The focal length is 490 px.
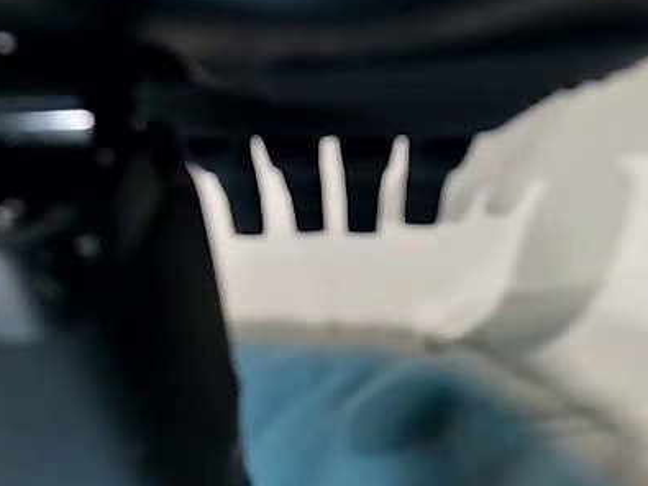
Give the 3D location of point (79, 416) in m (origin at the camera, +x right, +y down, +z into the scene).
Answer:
(-0.034, 0.024, 0.071)

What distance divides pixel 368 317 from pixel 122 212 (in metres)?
0.283

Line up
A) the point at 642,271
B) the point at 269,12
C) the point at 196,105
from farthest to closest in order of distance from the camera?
the point at 642,271, the point at 196,105, the point at 269,12

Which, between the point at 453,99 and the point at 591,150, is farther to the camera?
the point at 591,150

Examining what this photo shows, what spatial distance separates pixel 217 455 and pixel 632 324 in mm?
214

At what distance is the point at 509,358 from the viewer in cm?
27.2

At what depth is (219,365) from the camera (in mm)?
92

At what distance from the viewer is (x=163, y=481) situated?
0.081 meters

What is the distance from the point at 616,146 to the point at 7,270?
24.3cm

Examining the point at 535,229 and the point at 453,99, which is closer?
the point at 453,99

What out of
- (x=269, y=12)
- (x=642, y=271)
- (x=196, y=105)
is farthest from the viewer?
(x=642, y=271)

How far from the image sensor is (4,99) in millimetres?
63

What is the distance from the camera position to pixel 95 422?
0.072 meters

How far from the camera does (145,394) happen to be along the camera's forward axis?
76 mm

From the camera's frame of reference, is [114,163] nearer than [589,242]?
Yes

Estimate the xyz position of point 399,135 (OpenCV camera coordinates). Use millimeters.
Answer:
(13, -18, 82)

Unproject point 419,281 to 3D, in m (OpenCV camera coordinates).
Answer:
(0.060, 0.024, 0.306)

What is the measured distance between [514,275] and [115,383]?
23.3cm

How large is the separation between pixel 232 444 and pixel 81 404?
0.037 m

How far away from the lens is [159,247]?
7.5 centimetres

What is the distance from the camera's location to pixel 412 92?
0.067 metres

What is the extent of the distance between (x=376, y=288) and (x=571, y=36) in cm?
28.1

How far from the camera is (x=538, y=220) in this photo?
251 mm
